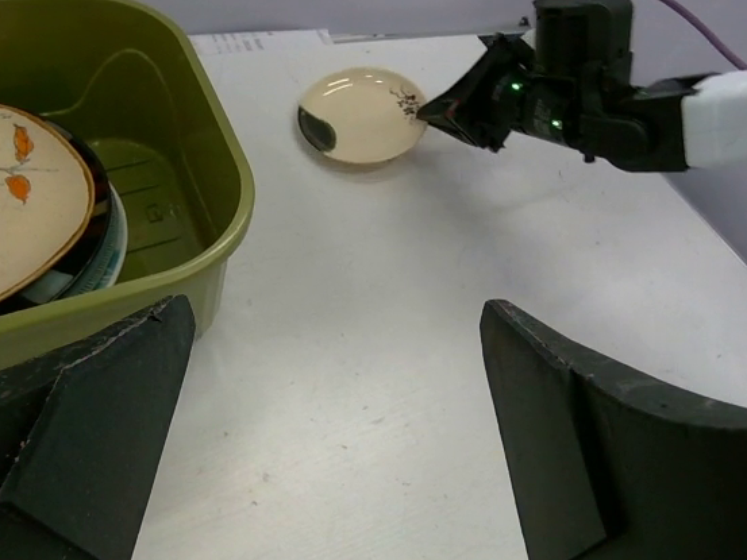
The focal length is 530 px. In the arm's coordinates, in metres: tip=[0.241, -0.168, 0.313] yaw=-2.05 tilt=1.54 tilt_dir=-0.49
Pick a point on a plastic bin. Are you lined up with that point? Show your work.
Plastic bin: pixel (100, 64)
Spot straight below the gripper: (241, 517)
Error right in the image: about -0.173 m
Error up in the image: about 0.319 m
Image right, in the arm's axes = (cos(yaw), sin(yaw)) = (cos(-2.05), sin(-2.05)) = (-0.461, -0.887)
Image up, in the arm's axes = (-sin(yaw), cos(yaw)) = (0.887, -0.461)
Move = error right * image right + error up * image up = -0.173 * (-0.461, -0.887) + 0.319 * (0.887, -0.461) = (0.363, 0.006) m
Target = tip + move = (0.241, -0.168) + (0.363, 0.006) = (0.604, -0.162) m
Length of the move = sqrt(0.363^2 + 0.006^2) = 0.363 m
Lined up (within 0.02 m)? 0.363 >= 0.02, so no
